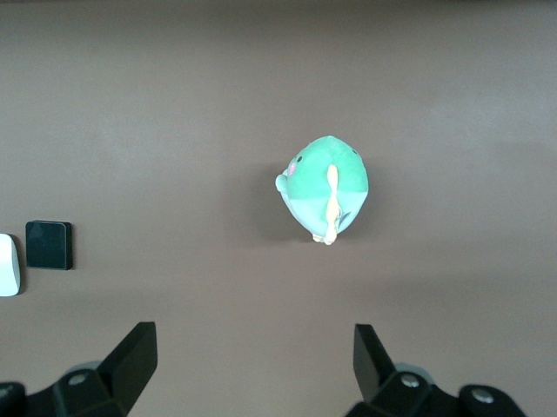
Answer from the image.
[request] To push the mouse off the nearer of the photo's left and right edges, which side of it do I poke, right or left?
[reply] right
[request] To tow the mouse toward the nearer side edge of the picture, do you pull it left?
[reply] yes
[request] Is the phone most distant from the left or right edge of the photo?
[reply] right
